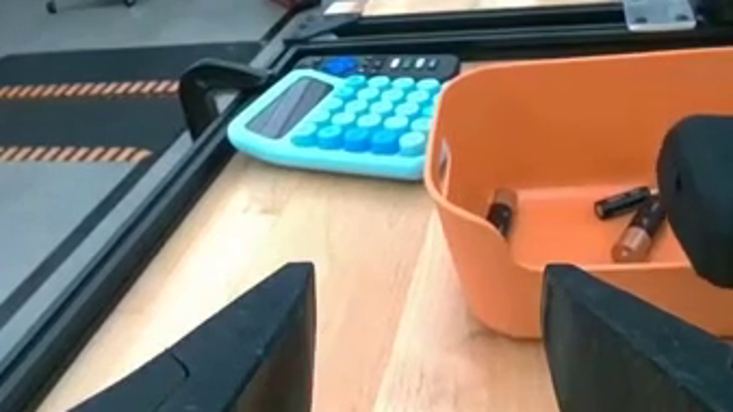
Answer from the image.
**Question:** Please tell me the depth of the surface at [79, 24] as seen from the camera.
A) 3630 mm
B) 1352 mm
C) 825 mm
D) 2215 mm
**Answer:** A

**Question:** Determine whether the surface at [541, 129] is positioned at a distance of less than 600 mm from the camera.
A) Yes
B) No
**Answer:** A

**Question:** Camera-to-surface at [126, 20] range?
A) 3580 mm
B) 6106 mm
**Answer:** A

**Question:** Of the two, the surface at [699, 408] and the surface at [367, 408], which one is farther back?
A) the surface at [699, 408]
B) the surface at [367, 408]
**Answer:** B

**Question:** Does the surface at [76, 1] appear deeper in the image than the surface at [384, 131]?
A) No
B) Yes
**Answer:** B

